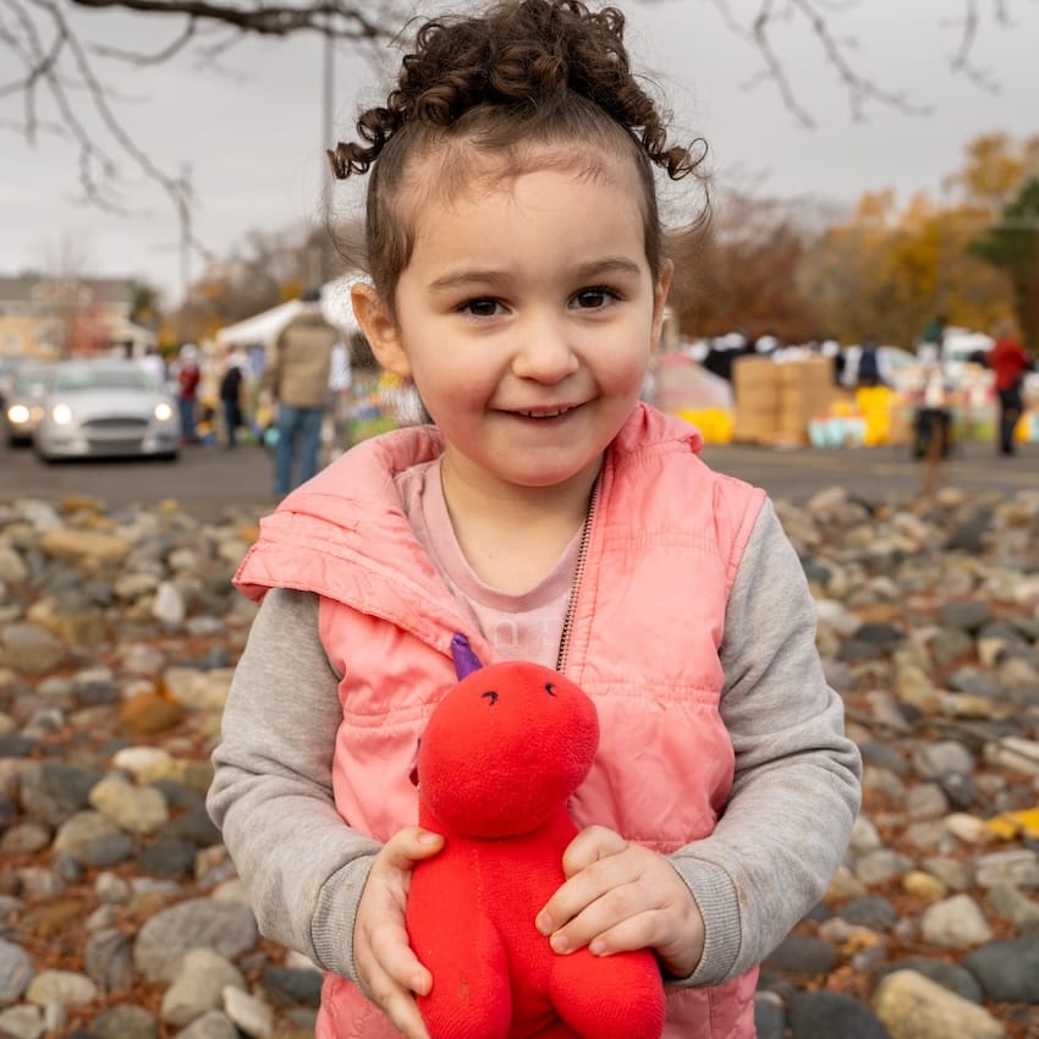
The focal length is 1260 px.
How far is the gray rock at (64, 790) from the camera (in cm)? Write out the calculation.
Edge pixels: (19, 782), (97, 782)
True span ≈ 19.5 cm
Apparent span = 97 - 19 = 78 px
Depth = focal length · true span / apparent span = 1260 · 19.5 / 78 = 315.0 cm
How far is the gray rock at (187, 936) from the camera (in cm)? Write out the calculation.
Edge pixels: (133, 959), (253, 918)
True span ≈ 25.5 cm
Apparent span = √((253 - 133)² + (959 - 918)²) = 127 px
Depth = focal length · true span / apparent span = 1260 · 25.5 / 127 = 253.0 cm
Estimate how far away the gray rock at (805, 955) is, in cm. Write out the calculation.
Edge pixels: (771, 954), (837, 963)
True span ≈ 13.1 cm
Apparent span = √((837 - 771)² + (963 - 954)²) = 67 px
Depth = focal length · true span / apparent span = 1260 · 13.1 / 67 = 246.4 cm
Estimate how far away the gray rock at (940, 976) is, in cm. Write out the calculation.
Edge pixels: (885, 968), (983, 998)
True span ≈ 19.4 cm
Apparent span = √((983 - 885)² + (998 - 968)²) = 102 px
Depth = focal length · true span / apparent span = 1260 · 19.4 / 102 = 239.6 cm
